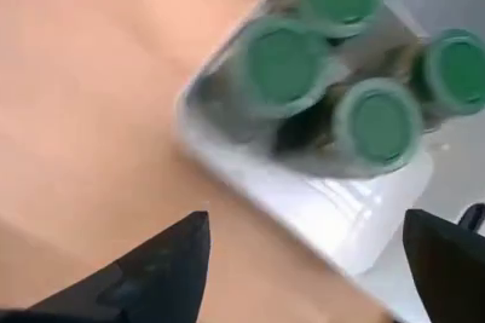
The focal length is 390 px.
With respect to the green-lidded jar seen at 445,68, where is the white tray seen at 467,171 in depth from the camera: closer or farther?
Farther.

As seen in this image, should the gripper go up or down to move away from the green-lidded jar?
Down.

Would moving the white tray seen at 467,171 left or right bring it to the horizontal centre of the image?
Left.

Which side should the green-lidded jar be moved toward, right or left in this photo, to come in line with the gripper?
Left.

